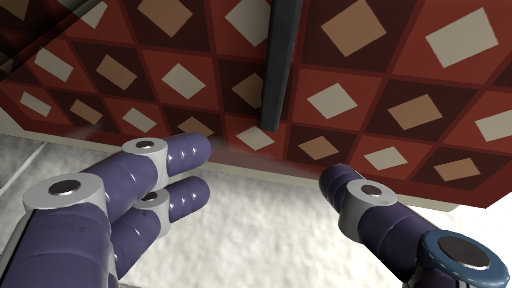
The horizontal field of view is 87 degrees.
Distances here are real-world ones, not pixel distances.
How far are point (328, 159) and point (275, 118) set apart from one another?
0.08m

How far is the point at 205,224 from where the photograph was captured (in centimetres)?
39.4

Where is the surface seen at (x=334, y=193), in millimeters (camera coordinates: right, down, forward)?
(33, 21, 113)

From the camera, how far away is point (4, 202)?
41.7cm

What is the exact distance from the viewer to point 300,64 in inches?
7.70

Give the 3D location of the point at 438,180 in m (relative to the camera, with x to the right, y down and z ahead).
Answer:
(0.179, 0.036, 0.264)

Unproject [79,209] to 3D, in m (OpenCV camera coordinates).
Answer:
(-0.042, 0.015, 0.064)

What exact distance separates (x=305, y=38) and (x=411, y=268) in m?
0.15

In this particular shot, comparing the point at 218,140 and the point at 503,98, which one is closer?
the point at 503,98

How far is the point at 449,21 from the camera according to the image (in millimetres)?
154

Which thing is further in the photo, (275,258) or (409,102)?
(275,258)

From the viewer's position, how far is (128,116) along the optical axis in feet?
0.94

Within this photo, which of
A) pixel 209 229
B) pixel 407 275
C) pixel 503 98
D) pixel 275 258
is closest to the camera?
pixel 407 275

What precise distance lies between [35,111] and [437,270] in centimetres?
39.6

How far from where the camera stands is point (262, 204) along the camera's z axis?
414 mm

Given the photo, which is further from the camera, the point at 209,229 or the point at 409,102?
the point at 209,229

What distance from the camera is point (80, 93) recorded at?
0.27 meters

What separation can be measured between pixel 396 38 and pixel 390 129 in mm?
83

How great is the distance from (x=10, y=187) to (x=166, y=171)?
1.608ft

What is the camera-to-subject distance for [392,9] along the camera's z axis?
0.16m

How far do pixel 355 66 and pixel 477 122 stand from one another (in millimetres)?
106

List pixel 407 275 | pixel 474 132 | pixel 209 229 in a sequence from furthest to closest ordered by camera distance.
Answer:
pixel 209 229
pixel 474 132
pixel 407 275

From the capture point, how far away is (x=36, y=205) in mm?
64
